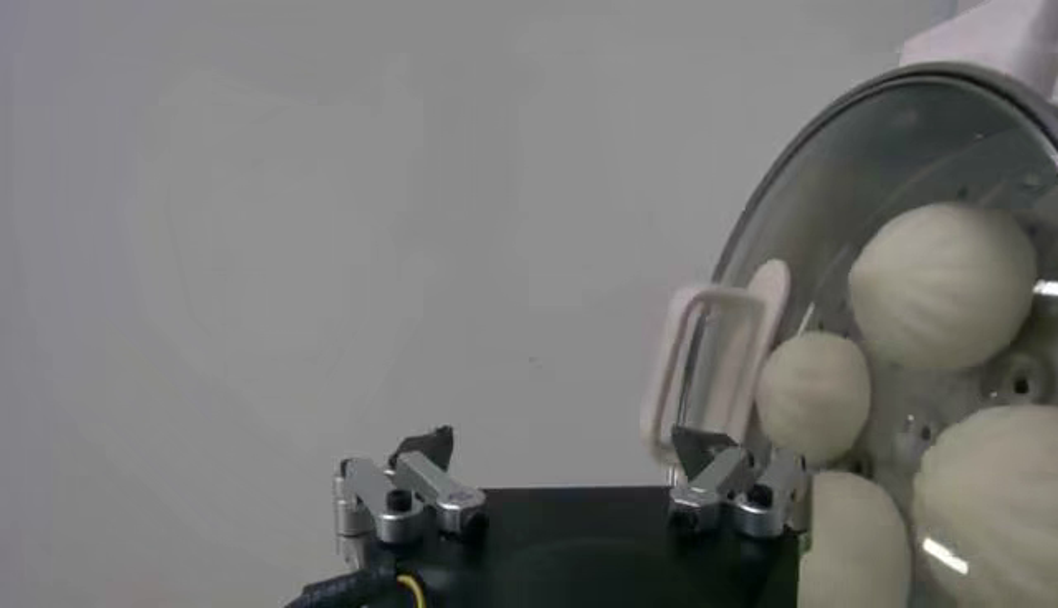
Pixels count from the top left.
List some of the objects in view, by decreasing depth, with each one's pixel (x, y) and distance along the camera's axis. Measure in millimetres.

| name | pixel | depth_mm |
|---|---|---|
| white steamed bun | [814, 389] | 304 |
| white steamed bun | [858, 555] | 251 |
| white plastic steamer | [969, 118] | 234 |
| white steamed bun | [941, 285] | 225 |
| clear glass lid | [946, 494] | 183 |
| white steamed bun | [986, 499] | 173 |

